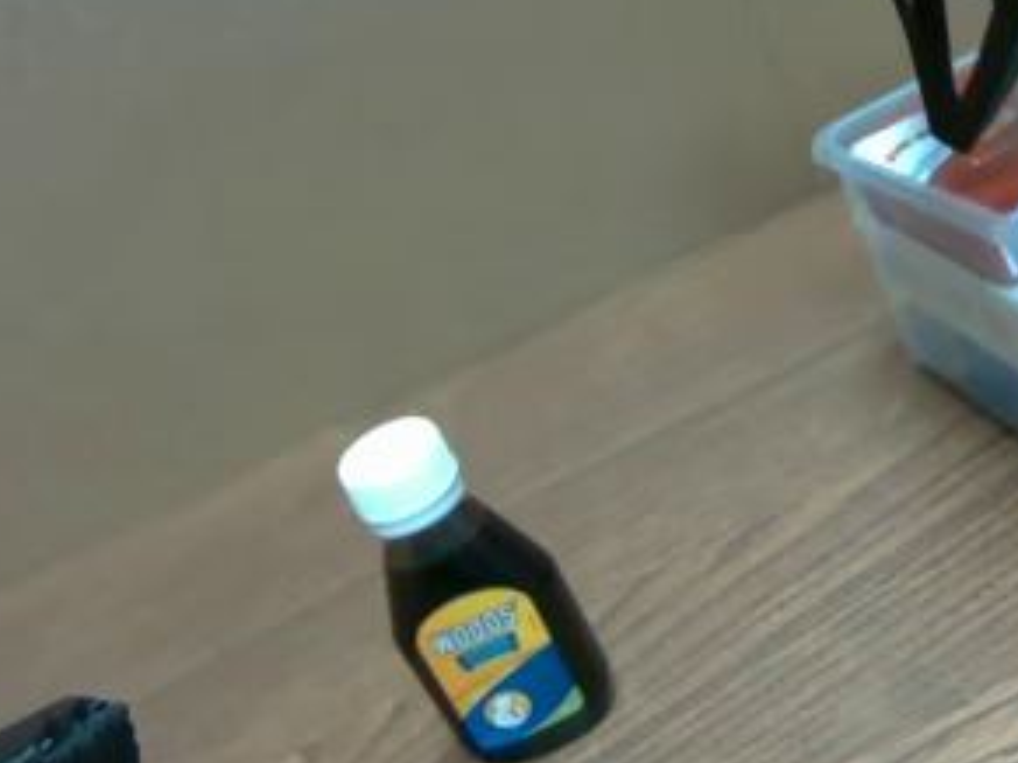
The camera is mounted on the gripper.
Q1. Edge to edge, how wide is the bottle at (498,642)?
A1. 0.048 meters wide.

